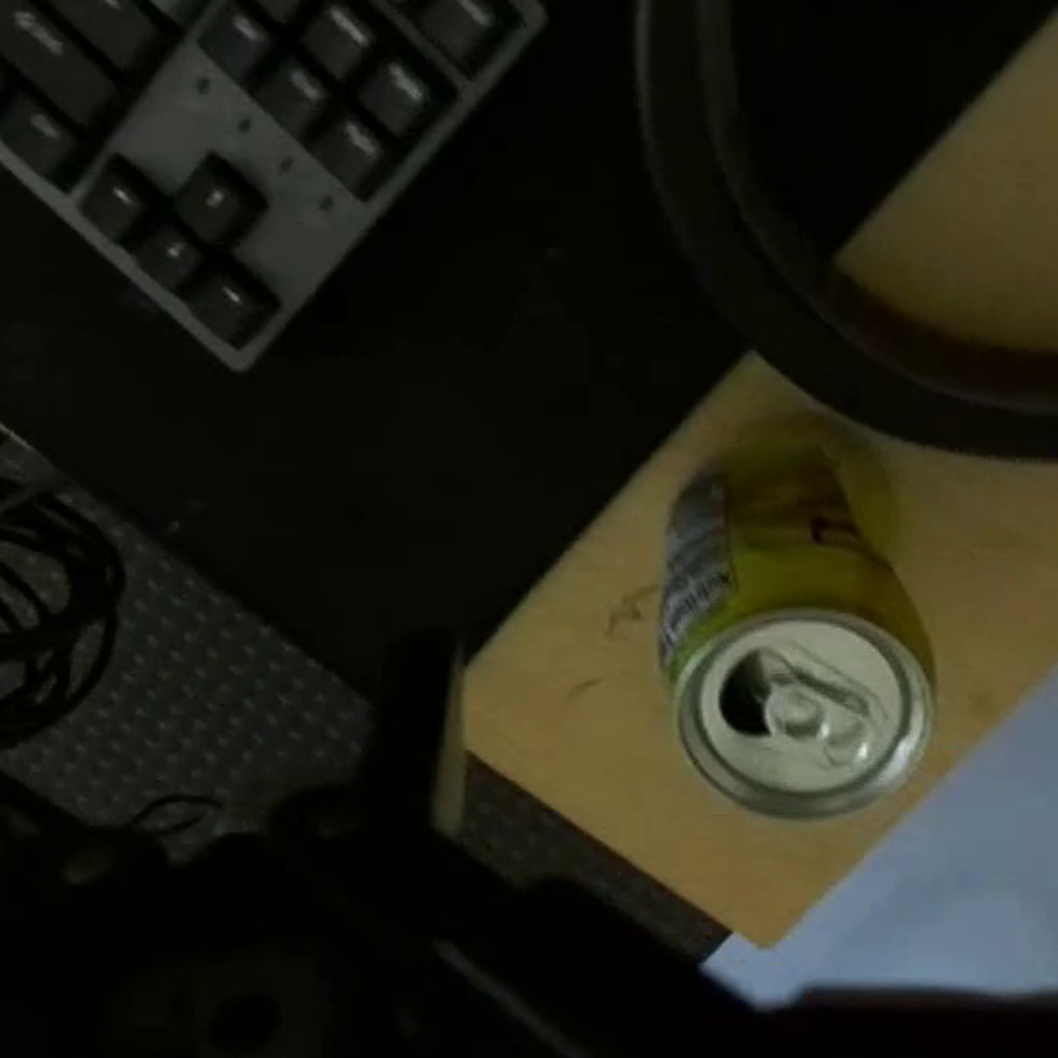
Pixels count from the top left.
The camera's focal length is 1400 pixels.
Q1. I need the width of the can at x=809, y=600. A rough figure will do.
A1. 6 cm

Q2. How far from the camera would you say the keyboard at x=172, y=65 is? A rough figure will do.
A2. 36 cm

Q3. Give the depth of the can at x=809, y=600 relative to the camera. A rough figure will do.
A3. 29 cm

